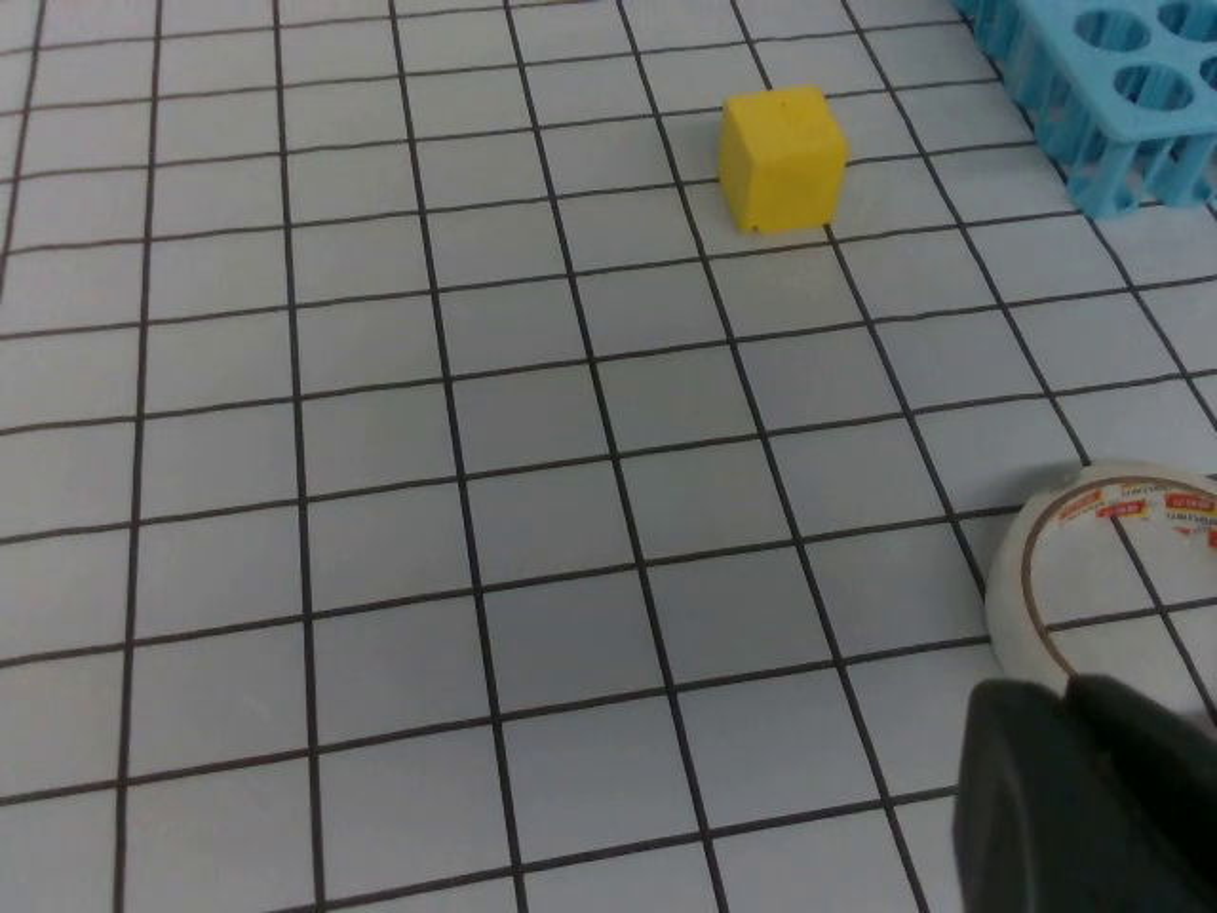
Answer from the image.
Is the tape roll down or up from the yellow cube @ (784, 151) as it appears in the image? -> down
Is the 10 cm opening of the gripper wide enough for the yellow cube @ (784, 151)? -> yes
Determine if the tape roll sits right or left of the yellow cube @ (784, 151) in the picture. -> right
